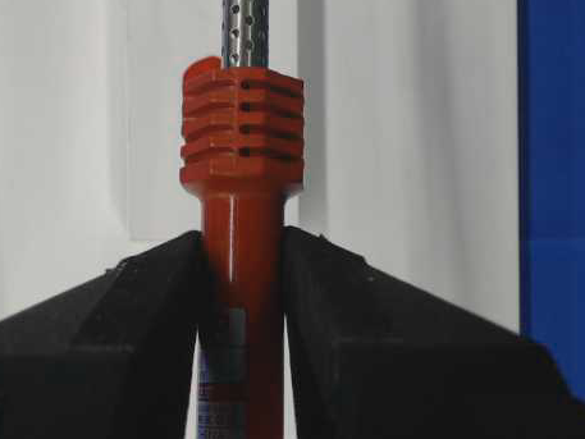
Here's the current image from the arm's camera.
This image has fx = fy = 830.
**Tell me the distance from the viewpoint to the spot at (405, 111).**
Approx. 0.300 m

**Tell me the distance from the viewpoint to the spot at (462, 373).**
Approx. 0.079 m

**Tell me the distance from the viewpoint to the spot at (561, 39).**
Approx. 0.312 m

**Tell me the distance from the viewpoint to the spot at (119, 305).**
Approx. 0.100 m

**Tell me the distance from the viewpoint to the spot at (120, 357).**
Approx. 0.079 m

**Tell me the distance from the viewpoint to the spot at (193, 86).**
Approx. 0.156 m

